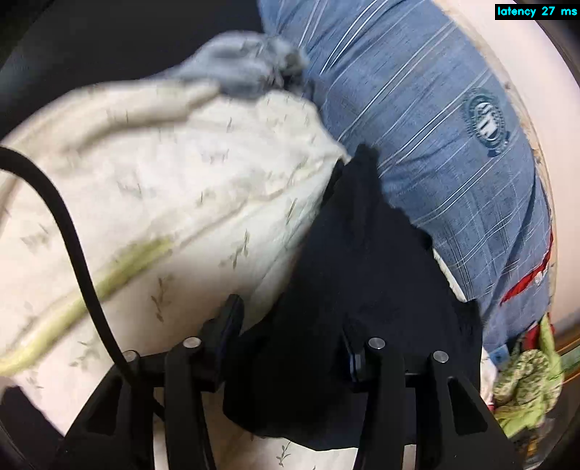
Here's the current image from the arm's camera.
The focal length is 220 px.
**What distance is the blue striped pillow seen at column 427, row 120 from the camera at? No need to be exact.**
Around 0.32 m.

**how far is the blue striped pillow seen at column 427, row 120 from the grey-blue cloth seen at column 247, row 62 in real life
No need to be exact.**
Around 0.34 m, point to point.

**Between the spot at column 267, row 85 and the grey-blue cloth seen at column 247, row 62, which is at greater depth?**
Looks like the spot at column 267, row 85.

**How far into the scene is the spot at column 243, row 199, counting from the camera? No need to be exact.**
Around 0.17 m.

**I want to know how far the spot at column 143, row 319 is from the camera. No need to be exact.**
Looks like 0.10 m.

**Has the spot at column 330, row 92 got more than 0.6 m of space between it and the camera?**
No

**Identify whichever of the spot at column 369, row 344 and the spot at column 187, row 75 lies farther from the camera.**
The farther one is the spot at column 187, row 75.

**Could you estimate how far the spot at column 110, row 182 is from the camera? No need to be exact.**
Roughly 0.11 m from the viewpoint.

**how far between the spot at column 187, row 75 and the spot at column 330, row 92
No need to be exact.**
Around 0.27 m.

